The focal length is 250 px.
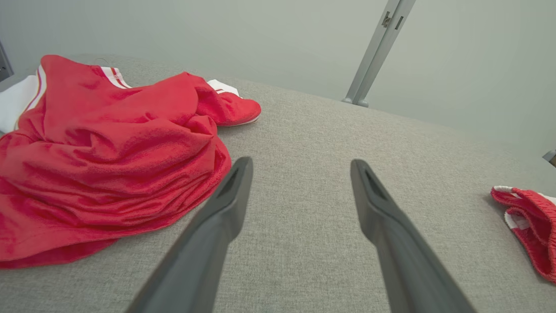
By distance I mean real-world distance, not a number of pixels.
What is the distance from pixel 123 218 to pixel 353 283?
6.83 inches

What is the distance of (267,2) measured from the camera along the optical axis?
524mm

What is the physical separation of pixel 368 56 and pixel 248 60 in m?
0.313

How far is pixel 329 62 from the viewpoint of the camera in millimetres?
625

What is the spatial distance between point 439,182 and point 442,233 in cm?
8.7

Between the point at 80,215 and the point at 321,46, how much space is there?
0.586m

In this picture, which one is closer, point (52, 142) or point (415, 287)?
point (415, 287)

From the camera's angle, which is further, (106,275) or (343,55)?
(343,55)

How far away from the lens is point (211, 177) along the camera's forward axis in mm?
214

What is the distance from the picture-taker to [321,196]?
239 mm

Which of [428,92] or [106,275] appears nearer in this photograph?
[106,275]

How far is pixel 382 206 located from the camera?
8.2 centimetres

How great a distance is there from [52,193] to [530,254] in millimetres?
445

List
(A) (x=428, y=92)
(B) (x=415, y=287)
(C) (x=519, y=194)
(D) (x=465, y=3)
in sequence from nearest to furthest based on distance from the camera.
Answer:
(B) (x=415, y=287)
(C) (x=519, y=194)
(D) (x=465, y=3)
(A) (x=428, y=92)

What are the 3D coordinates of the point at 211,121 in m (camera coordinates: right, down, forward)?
(-0.058, -0.031, 0.218)

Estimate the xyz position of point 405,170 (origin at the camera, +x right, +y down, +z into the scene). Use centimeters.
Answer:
(16.5, 1.8, 30.4)

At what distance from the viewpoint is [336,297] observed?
0.586ft

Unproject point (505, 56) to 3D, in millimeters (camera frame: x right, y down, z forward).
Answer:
(630, -278, 606)

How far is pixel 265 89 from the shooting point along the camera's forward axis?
38.4 centimetres

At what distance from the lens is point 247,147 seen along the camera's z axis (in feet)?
0.875

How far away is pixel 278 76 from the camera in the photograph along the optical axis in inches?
25.50

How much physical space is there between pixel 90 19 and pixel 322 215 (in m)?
0.629

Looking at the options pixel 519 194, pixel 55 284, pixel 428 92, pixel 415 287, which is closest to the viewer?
pixel 415 287
